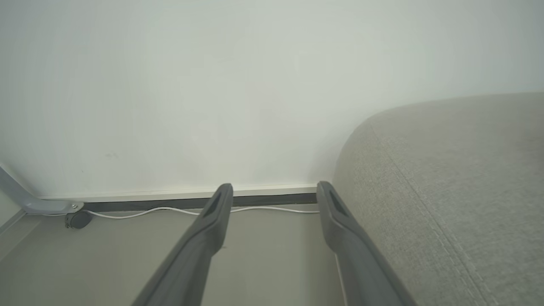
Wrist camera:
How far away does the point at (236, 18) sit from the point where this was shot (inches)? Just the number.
14.0
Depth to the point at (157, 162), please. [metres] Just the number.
0.566
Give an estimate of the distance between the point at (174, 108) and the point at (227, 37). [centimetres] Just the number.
19.4
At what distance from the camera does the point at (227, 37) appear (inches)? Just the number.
14.7
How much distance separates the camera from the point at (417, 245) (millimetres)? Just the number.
154
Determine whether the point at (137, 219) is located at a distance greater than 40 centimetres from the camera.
Yes
